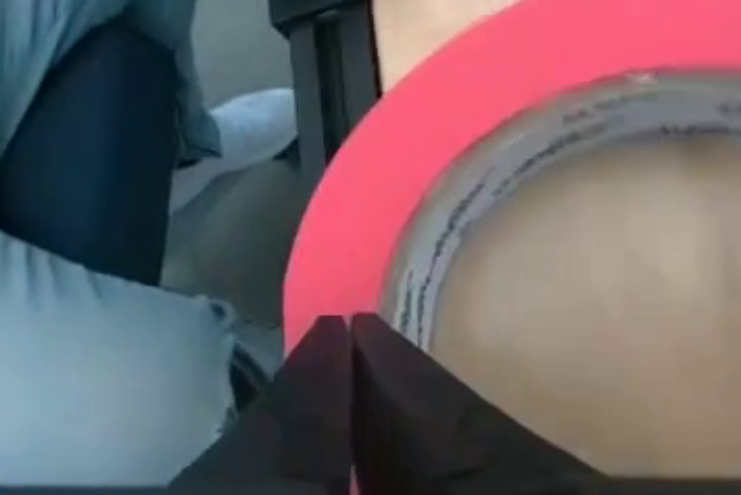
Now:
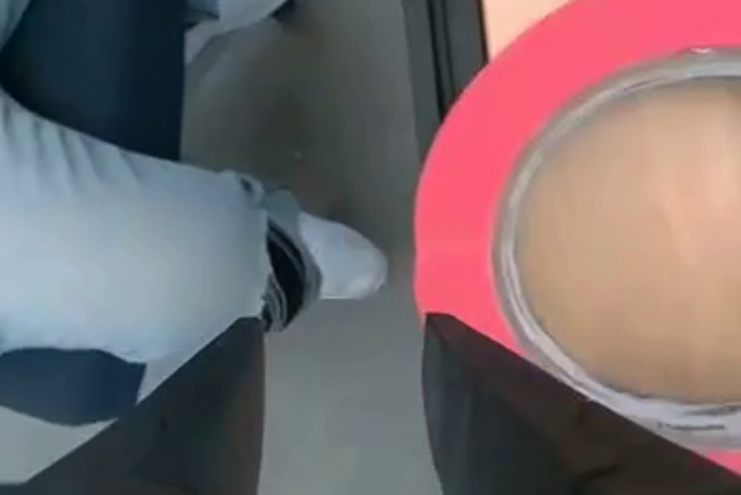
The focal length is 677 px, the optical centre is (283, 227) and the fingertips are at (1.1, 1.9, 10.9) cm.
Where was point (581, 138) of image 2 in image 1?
[503, 221]
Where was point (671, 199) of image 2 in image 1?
[615, 297]
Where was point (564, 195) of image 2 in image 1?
[486, 291]
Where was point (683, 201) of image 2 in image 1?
[630, 298]
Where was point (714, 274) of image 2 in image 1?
[679, 394]
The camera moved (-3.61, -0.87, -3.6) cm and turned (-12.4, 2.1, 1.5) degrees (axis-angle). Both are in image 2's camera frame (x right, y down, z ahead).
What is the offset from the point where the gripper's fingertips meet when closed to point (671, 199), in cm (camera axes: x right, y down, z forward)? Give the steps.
Match in image 1: (615, 297)
Lens distortion: small
Without the rotation = (615, 297) rotated by (12.4, -2.1, -1.5) degrees = (585, 142)
Disparity in x = 585 - 671 = -86 px
Pixels from centre = 585 - 283 = 302 px
Depth = (focal length * move right - pixels from centre * move ahead) / disparity = (677 * (-3.61) - 302 * (-3.6)) / (-86) = (-2443.97 - (-1087.2)) / (-86) = -1356.77 / (-86) = 15.8 cm
Right of the camera = (x - centre x) * depth / focal length = (671 - 283) * 15.8 / 677 = 9.1 cm
Down from the camera = (y - centre y) * depth / focal length = (199 - 227) * 15.8 / 677 = -0.7 cm
Offset = (right, down, depth) - fingertips = (9.1, -0.7, 15.8) - (1.1, 1.9, 10.9) = (8.0, -2.6, 4.9) cm
Between the fingers? no
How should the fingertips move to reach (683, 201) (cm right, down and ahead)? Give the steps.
Match in image 1: (630, 298)
Lens distortion: small
Without the rotation = (630, 298) rotated by (12.4, -2.1, -1.5) degrees = (600, 142)
Disparity in x = 600 - 683 = -83 px
Pixels from centre = 600 - 283 = 317 px
Depth = (focal length * move right - pixels from centre * move ahead) / disparity = (677 * (-3.61) - 317 * (-3.6)) / (-83) = (-2443.97 - (-1141.2)) / (-83) = -1302.77 / (-83) = 15.7 cm
Right of the camera = (x - centre x) * depth / focal length = (683 - 283) * 15.7 / 677 = 9.3 cm
Down from the camera = (y - centre y) * depth / focal length = (201 - 227) * 15.7 / 677 = -0.6 cm
Offset = (right, down, depth) - fingertips = (9.3, -0.6, 15.7) - (1.1, 1.9, 10.9) = (8.2, -2.5, 4.8) cm
Between the fingers? no
